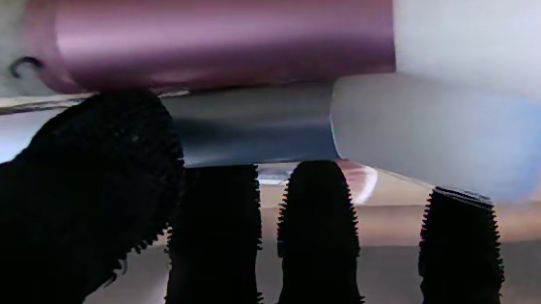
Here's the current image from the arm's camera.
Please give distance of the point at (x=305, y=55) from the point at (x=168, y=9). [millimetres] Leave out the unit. 15
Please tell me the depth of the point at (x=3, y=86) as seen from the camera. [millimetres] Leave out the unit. 65
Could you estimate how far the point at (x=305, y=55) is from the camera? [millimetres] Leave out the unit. 56
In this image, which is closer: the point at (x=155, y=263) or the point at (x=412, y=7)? point at (x=412, y=7)
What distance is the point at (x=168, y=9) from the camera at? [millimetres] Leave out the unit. 57
